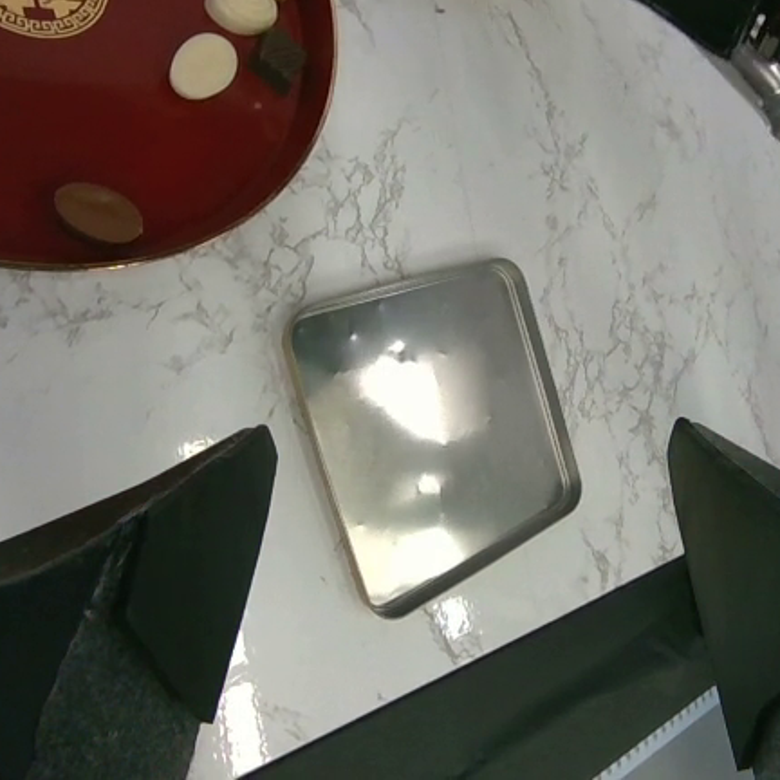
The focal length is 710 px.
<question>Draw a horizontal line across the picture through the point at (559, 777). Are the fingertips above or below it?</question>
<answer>above</answer>
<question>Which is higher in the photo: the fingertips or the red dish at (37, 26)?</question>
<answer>the red dish at (37, 26)</answer>
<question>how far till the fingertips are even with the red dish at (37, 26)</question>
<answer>24.4 centimetres</answer>
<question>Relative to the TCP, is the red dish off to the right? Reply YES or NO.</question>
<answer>NO</answer>
